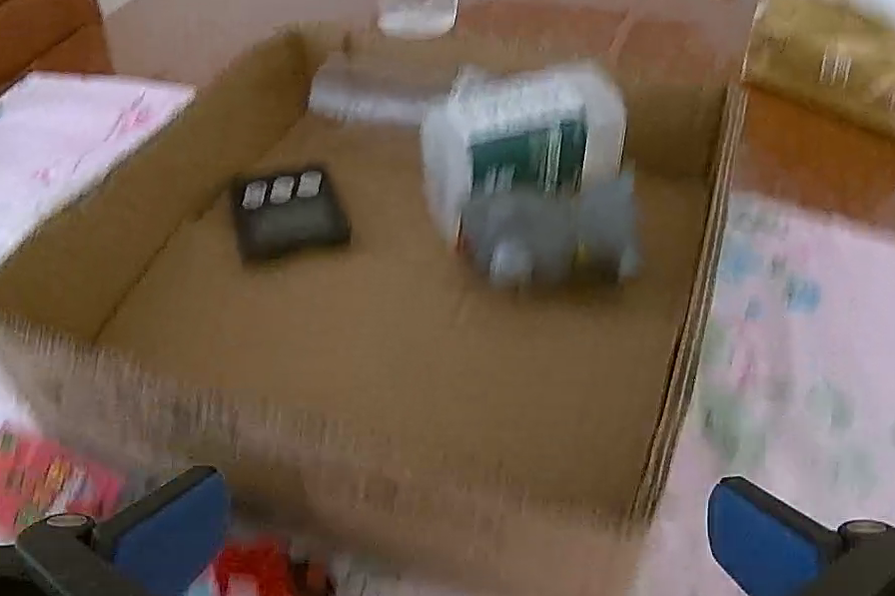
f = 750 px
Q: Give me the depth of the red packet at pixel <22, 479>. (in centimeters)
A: 25.8 centimeters.
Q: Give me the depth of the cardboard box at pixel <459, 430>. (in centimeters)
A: 26.9 centimeters.
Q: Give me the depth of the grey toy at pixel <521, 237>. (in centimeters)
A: 28.3 centimeters.
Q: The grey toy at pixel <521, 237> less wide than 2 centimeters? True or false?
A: False.
